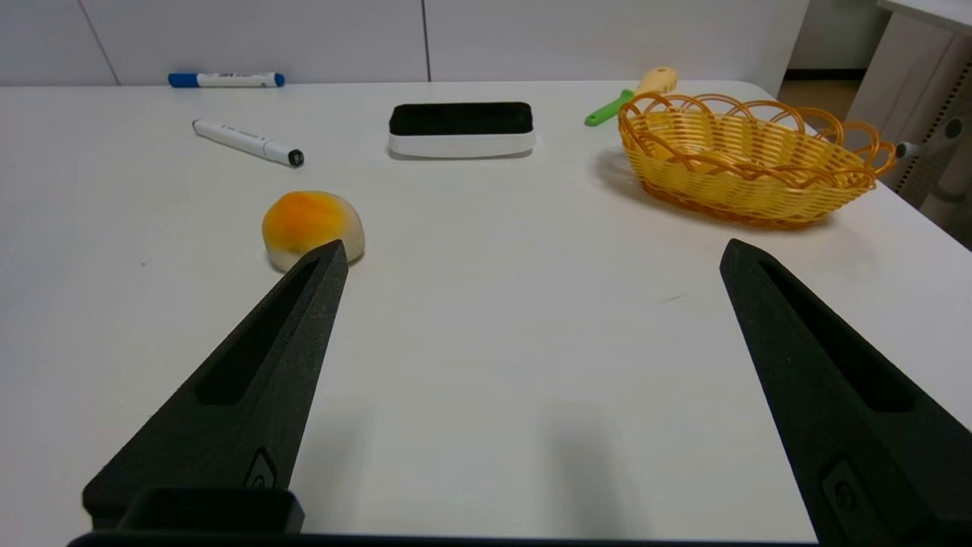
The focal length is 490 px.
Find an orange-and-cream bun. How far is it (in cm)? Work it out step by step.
Pixel: (312, 219)
Endpoints: (263, 235), (360, 220)
Size in pixels = sqrt((360 - 263)^2 + (235 - 220)^2) = 98 px
Actual size: about 5.9 cm
Distance from the camera = focal length * actual size / size in pixels = 490 * 5.9 / 98 = 29.5 cm
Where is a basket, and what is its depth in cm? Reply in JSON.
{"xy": [740, 168], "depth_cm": 31.9}
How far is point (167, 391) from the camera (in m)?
0.25
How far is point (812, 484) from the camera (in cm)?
8.2
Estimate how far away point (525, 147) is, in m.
0.44
